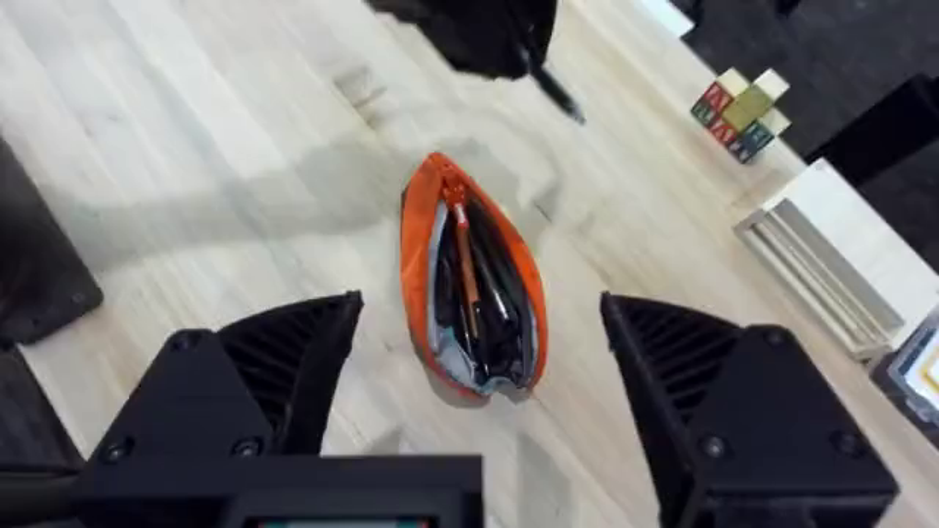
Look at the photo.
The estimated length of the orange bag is 19.9 cm.
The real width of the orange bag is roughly 11.2 cm.
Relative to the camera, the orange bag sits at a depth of 46.8 cm.
